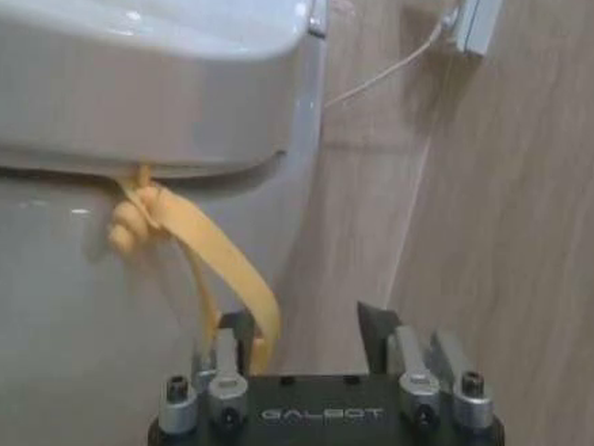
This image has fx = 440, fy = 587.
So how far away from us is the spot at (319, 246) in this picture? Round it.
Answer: In this image, the depth of the spot at (319, 246) is roughly 77cm.
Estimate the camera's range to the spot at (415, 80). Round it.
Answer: The depth at the spot at (415, 80) is 75cm.
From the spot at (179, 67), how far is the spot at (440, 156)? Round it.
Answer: From the spot at (179, 67) to the spot at (440, 156) it is 59cm.
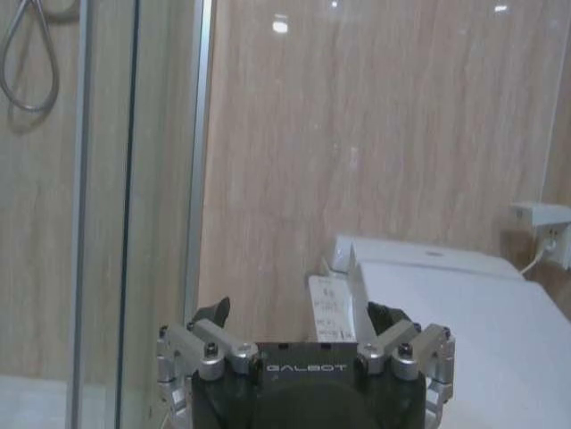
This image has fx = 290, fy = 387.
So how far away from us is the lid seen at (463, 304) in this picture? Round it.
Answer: In this image, the depth of the lid seen at (463, 304) is roughly 51cm.
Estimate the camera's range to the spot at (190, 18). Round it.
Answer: The depth at the spot at (190, 18) is 72cm.
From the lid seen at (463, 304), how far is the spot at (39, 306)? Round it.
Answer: From the lid seen at (463, 304) to the spot at (39, 306) it is 102cm.
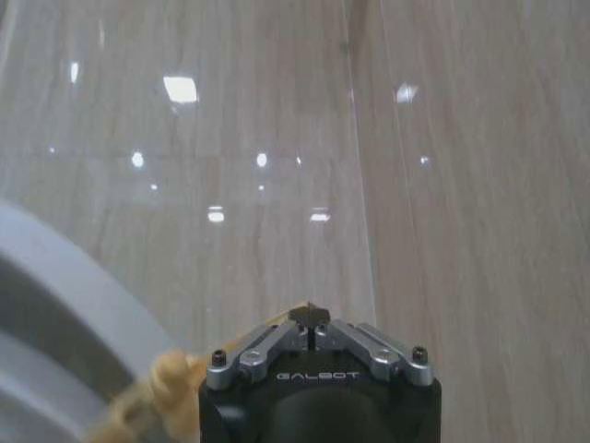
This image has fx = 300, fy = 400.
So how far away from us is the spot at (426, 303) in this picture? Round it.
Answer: In this image, the depth of the spot at (426, 303) is roughly 51cm.
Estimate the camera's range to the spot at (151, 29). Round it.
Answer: The depth at the spot at (151, 29) is 91cm.
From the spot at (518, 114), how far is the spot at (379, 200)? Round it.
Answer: From the spot at (518, 114) to the spot at (379, 200) it is 41cm.
